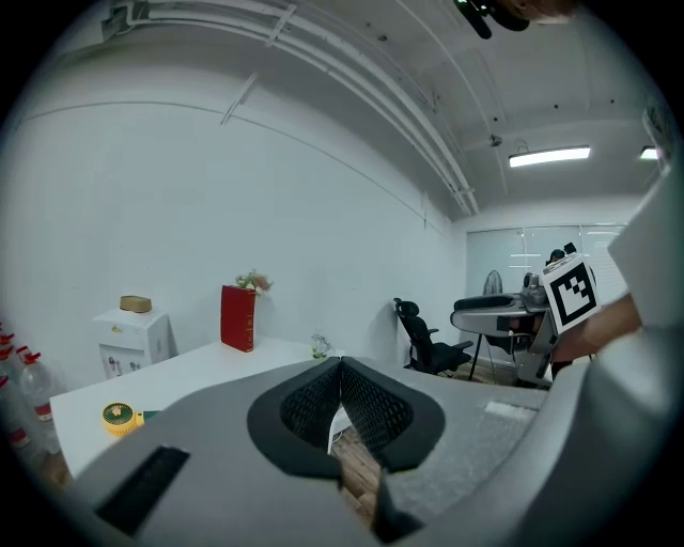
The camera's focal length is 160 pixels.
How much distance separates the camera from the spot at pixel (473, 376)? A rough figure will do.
1.8 metres
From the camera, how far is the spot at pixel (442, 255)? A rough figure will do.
2.7 metres
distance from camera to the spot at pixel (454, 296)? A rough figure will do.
2.9 metres
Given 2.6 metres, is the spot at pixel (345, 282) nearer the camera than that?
Yes
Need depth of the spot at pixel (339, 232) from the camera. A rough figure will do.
1.3 metres
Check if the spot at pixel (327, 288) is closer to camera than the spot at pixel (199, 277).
No
